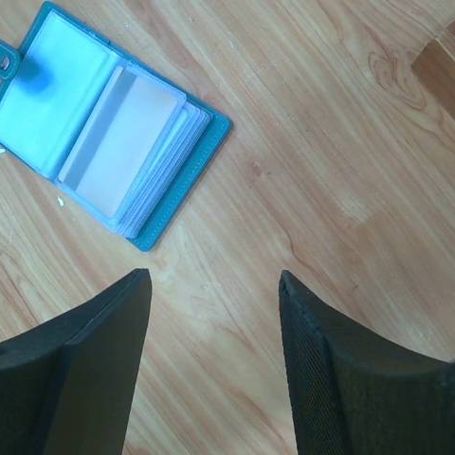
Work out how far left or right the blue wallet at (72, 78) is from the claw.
Left: 9.8 cm.
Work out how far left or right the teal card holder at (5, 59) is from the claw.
Left: 13.8 cm.
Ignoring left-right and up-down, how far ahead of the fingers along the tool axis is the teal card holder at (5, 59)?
16.8 cm.
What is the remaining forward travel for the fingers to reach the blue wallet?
17.0 cm.
